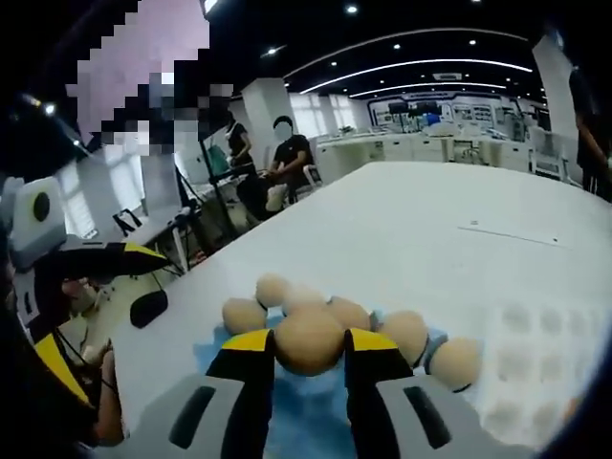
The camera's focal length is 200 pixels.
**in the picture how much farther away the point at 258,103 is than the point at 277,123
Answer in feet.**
5.1 ft.

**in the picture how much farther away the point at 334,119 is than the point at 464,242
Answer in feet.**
17.9 ft.

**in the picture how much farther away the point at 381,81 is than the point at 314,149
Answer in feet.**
9.0 ft.

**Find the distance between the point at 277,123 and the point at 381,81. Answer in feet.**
17.8 ft.

